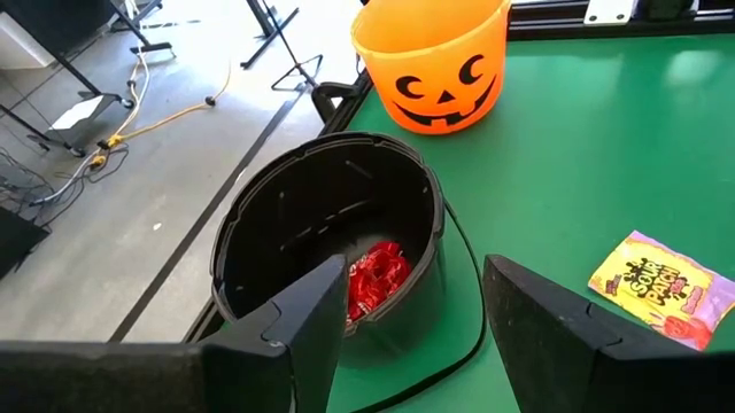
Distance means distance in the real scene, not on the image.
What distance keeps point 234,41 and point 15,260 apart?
7.118 feet

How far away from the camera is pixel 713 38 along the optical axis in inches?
16.64

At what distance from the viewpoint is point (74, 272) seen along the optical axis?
6.484 feet

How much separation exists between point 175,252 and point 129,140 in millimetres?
1365

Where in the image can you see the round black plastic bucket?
[327, 248]

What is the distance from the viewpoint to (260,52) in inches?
111.46

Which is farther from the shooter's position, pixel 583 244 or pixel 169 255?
pixel 169 255

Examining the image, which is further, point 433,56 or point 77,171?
point 77,171

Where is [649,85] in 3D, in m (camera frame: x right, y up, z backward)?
(0.312, 0.140, -0.412)

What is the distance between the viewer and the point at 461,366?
30.5 centimetres

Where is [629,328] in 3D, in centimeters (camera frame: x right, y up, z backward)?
(4.5, -2.1, -6.4)

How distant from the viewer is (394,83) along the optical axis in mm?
398

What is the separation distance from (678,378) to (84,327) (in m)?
2.21

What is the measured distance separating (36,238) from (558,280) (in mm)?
2954

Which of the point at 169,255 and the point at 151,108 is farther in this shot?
the point at 151,108

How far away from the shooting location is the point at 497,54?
0.39 m

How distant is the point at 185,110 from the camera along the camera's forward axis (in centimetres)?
267.0

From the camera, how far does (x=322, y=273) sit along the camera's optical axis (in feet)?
0.30
